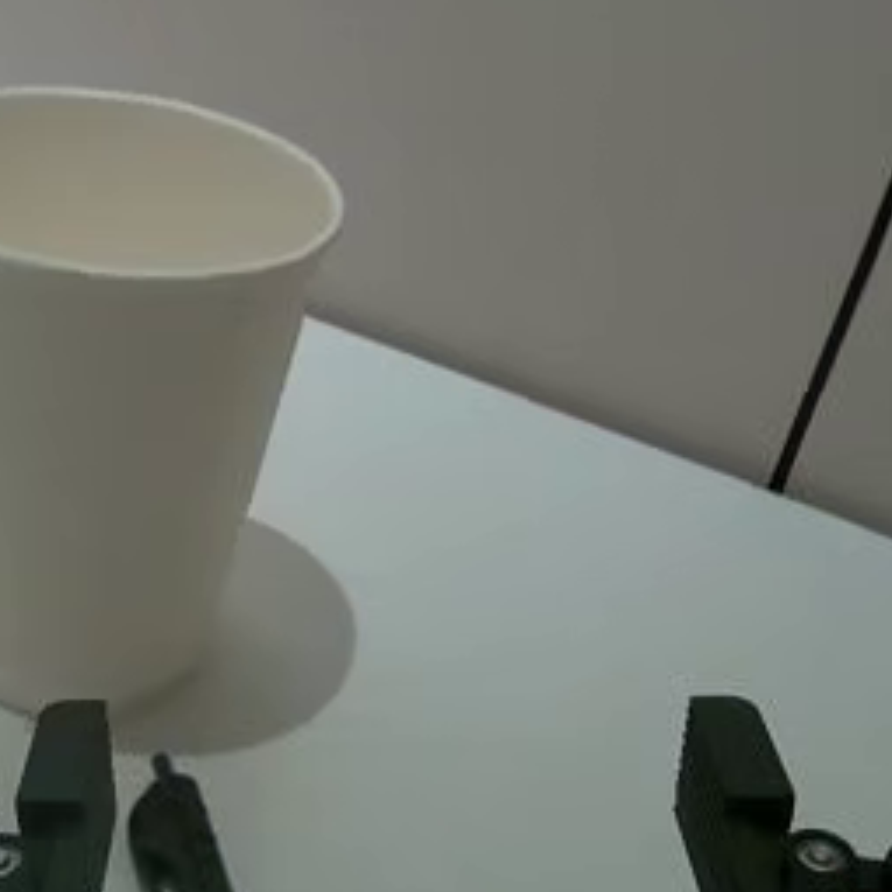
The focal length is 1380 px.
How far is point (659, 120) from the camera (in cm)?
39.4
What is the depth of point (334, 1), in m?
0.423
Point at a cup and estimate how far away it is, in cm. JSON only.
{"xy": [99, 397], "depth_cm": 24.1}
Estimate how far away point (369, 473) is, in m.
0.395
